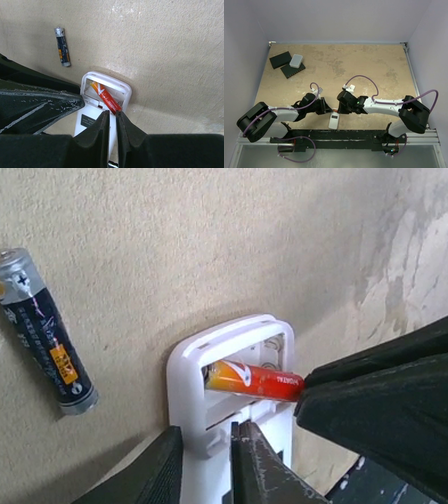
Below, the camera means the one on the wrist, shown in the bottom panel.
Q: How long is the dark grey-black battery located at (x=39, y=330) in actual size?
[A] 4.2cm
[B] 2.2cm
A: A
